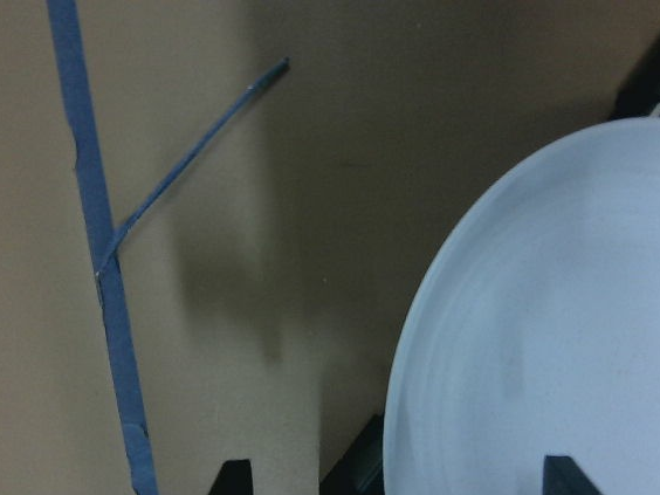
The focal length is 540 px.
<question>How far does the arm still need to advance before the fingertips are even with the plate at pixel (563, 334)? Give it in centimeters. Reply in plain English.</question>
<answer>To be level with the plate at pixel (563, 334), the gripper must still advance 4.3 centimeters.</answer>
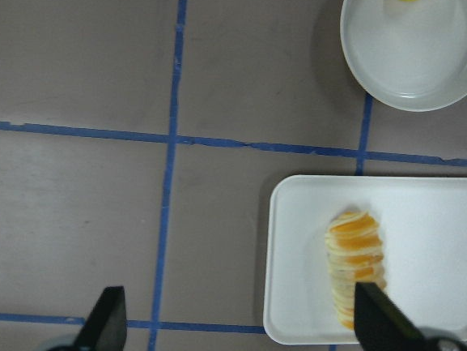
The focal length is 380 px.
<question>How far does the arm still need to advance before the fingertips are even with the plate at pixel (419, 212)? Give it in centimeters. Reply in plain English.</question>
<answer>To be level with the plate at pixel (419, 212), the gripper must still advance 32.2 centimeters.</answer>
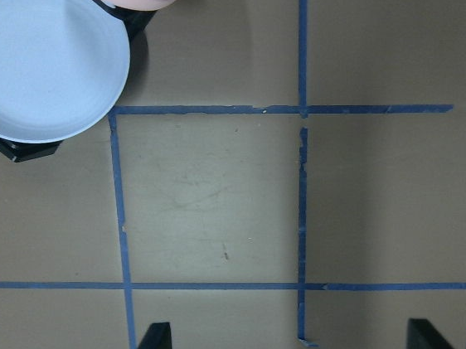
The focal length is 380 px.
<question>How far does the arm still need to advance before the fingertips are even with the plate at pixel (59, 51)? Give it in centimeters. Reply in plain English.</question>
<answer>To be level with the plate at pixel (59, 51), the gripper must still advance 31.4 centimeters.</answer>
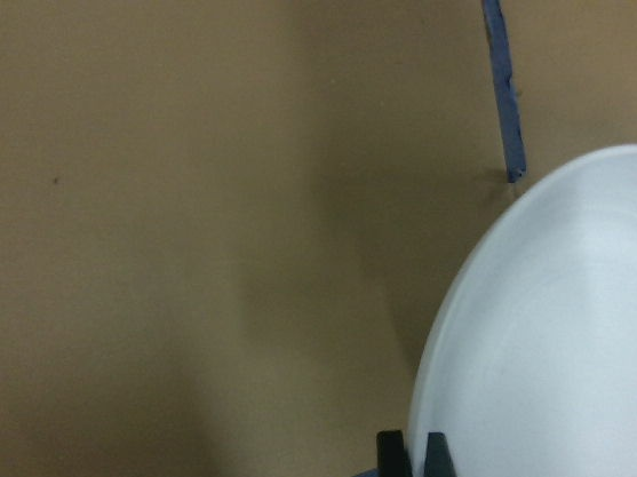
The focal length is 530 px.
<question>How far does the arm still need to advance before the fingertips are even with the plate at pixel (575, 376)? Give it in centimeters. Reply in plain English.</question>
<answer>To be level with the plate at pixel (575, 376), the gripper must still advance 3.2 centimeters.</answer>
